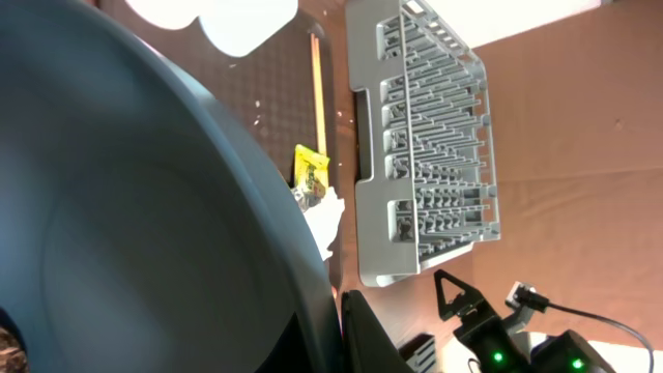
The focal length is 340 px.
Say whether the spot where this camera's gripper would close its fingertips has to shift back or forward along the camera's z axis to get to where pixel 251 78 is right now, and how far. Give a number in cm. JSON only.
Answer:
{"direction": "forward", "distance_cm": 30.1}

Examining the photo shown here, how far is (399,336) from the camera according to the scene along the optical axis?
62.5cm

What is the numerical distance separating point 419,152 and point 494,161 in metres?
0.397

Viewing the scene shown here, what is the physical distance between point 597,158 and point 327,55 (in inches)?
28.83

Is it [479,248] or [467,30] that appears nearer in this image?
[467,30]

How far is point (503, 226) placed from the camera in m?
0.943

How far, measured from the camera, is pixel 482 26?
877 mm

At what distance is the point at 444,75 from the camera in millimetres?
693

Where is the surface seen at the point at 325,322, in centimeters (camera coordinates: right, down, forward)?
(-0.2, 2.9, 7.2)

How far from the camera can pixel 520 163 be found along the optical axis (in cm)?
91.8

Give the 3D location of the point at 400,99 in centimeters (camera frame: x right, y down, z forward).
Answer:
(10.0, -13.2, 50.9)

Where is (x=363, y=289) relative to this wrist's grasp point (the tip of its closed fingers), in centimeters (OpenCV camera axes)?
(4.8, 13.3, 45.2)

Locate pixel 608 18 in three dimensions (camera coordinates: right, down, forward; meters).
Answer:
(0.661, -0.407, 0.802)

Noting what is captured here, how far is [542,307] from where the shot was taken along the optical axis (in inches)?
18.23

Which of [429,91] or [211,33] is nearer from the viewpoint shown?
[211,33]

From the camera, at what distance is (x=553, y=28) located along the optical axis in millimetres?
872

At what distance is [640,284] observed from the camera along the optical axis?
76.3 cm

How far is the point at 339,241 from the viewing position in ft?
1.631

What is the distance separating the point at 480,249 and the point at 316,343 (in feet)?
3.364

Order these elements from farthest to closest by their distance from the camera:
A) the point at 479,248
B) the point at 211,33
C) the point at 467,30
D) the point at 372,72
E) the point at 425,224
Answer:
the point at 479,248
the point at 467,30
the point at 425,224
the point at 372,72
the point at 211,33

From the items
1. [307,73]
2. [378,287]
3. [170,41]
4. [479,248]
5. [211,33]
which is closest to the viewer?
[170,41]

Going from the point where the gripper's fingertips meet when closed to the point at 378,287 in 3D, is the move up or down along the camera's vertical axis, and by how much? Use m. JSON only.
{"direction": "down", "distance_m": 0.141}

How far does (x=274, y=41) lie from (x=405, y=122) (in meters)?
0.217

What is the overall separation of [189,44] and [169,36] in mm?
20

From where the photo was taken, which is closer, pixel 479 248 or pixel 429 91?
pixel 429 91

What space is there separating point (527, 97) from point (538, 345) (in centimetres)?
71.7

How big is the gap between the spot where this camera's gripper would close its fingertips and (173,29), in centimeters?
33.6
